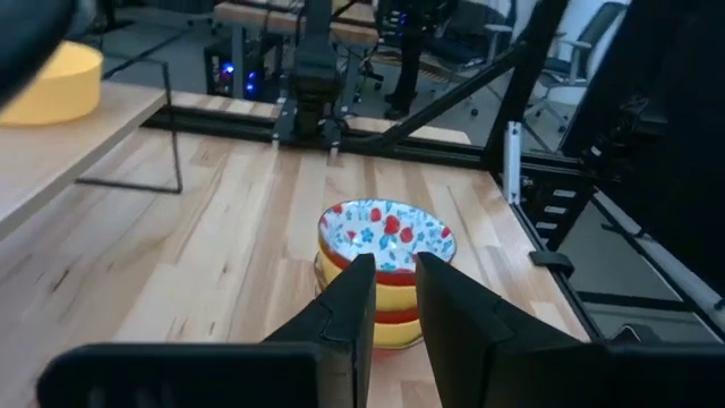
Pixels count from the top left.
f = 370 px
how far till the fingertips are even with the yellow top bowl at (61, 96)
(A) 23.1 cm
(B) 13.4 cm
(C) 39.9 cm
(A) 23.1 cm

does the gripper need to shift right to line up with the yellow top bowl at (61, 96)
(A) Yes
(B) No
(B) No

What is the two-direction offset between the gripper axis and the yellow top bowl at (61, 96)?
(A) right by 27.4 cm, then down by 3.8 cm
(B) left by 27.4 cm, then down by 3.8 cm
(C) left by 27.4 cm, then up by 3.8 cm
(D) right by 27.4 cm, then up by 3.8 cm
(C) left by 27.4 cm, then up by 3.8 cm

